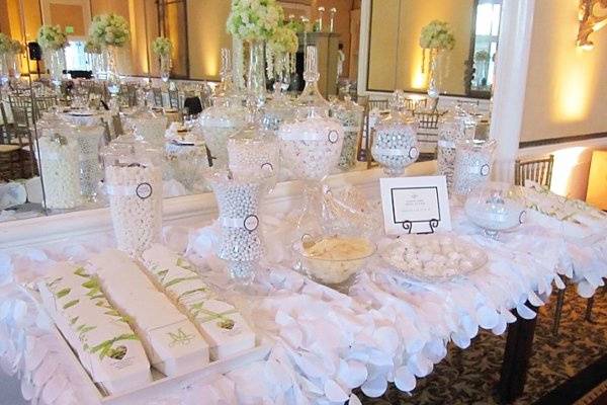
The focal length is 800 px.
Which object is physically larger, the glass bowl of candy at (x=333, y=258) or the tall glass jar with lid at (x=311, y=145)? Reply in plain English. -> In real life, the tall glass jar with lid.
Could you tell me whether the white sign card would fit into a gap 0.4 feet wide? Yes or no? -> no
What would the glass apothecary jar at (x=134, y=192) measure tip to tip? Reply in plain English. -> Best guess, 1 foot.
which one is more distant the white sign card or the glass apothecary jar at (x=134, y=192)
Reply in plain English. -> The white sign card is more distant.
how far the tall glass jar with lid at (x=311, y=145) from the glass apothecary jar at (x=134, y=192)
Reply in plain English. -> Straight line: 2 feet.
teleop here, will the glass apothecary jar at (x=134, y=192) fit between the pads at 0.32 feet open? Yes or no? -> no
Which is further into the scene, the glass bowl of candy at (x=333, y=258) or the jar with round knob lid at (x=396, y=138)? Reply in plain English. -> Looks like the jar with round knob lid.
How far off is the tall glass jar with lid at (x=311, y=145) from whoever took this picture? Reply in plain English. -> It's roughly 8 feet from the lens.
